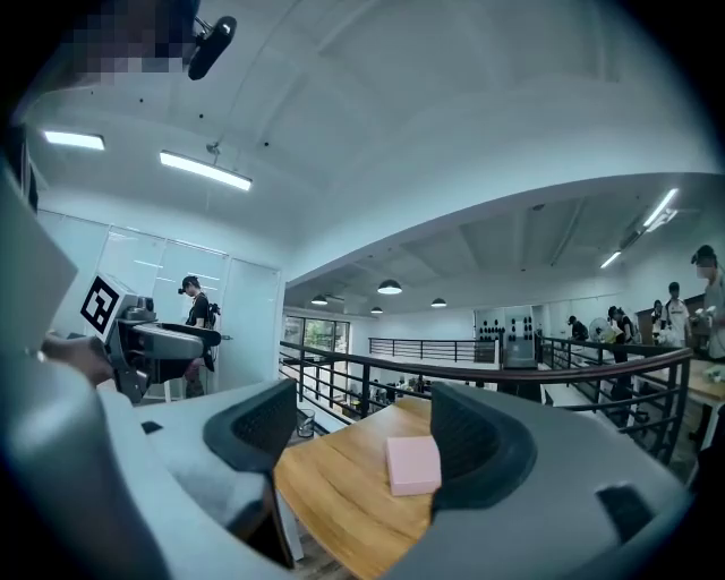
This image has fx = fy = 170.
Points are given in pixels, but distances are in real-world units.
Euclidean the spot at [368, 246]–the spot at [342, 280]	17 ft
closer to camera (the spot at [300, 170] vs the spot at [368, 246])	the spot at [368, 246]
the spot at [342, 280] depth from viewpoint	23 ft
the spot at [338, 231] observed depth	7 ft
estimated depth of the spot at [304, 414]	7 ft
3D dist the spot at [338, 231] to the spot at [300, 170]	4 ft
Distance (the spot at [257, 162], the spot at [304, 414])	12 ft
